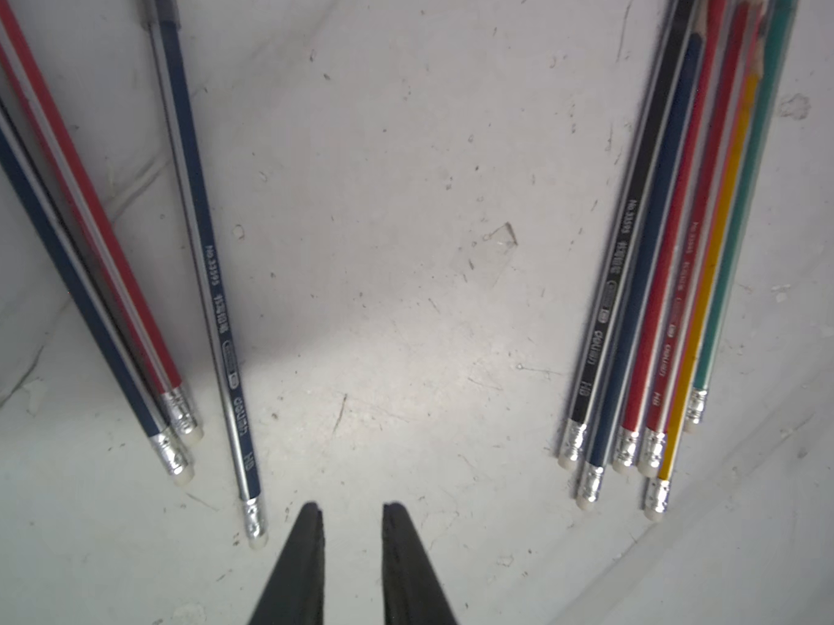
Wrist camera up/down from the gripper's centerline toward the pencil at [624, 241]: up
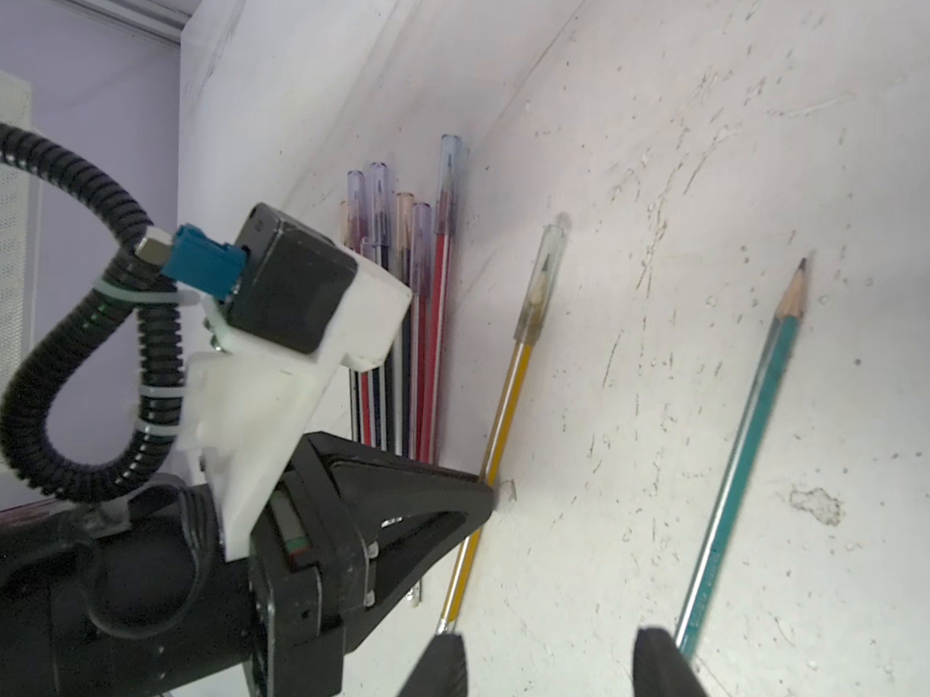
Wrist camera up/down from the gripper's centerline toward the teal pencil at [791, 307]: up
